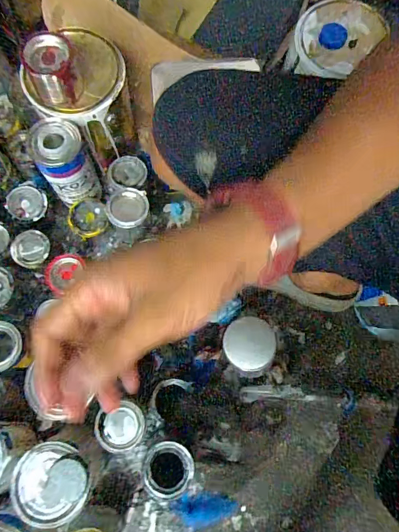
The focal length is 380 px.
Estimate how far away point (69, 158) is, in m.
0.599
